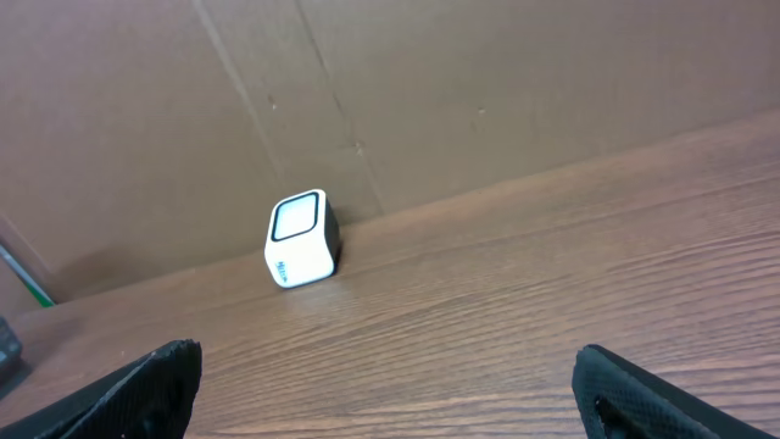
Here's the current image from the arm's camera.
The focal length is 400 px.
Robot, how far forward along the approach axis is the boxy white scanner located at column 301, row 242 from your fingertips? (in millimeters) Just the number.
389
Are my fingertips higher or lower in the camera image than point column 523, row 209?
lower
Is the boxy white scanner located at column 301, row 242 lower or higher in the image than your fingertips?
higher
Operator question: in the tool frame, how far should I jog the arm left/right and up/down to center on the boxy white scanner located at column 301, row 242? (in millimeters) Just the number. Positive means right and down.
-115, 174
